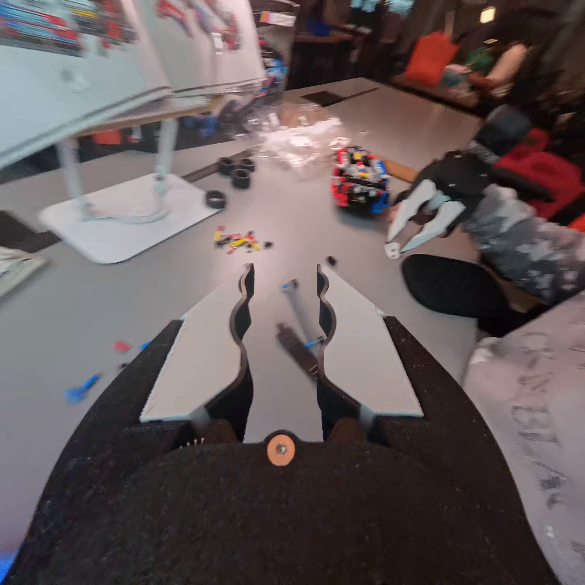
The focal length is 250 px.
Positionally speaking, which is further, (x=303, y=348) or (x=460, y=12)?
(x=460, y=12)

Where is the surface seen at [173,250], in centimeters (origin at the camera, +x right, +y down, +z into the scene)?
(-18.0, -6.4, 37.1)

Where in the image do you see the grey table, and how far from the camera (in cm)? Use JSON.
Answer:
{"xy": [158, 301], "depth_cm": 31.1}

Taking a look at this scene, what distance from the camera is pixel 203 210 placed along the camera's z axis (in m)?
0.441

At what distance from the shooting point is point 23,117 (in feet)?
0.648

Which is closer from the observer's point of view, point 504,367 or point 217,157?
point 504,367

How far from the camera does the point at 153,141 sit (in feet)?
1.721

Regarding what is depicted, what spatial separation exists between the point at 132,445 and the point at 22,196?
0.538 metres

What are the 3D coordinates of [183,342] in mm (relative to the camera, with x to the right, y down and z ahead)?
(-37, 17, 83)

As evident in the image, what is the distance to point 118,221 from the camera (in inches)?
15.06

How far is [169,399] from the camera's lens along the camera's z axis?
0.065 m

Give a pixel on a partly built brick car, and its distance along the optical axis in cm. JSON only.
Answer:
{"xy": [359, 180], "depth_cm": 48.1}

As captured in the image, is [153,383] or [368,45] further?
[368,45]

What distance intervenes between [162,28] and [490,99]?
3.421 m

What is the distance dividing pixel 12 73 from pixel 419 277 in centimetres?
50.4

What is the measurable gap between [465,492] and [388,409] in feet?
0.065

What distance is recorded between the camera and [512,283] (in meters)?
0.466

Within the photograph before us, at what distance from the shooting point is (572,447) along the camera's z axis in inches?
7.61

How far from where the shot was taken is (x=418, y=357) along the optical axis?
79mm
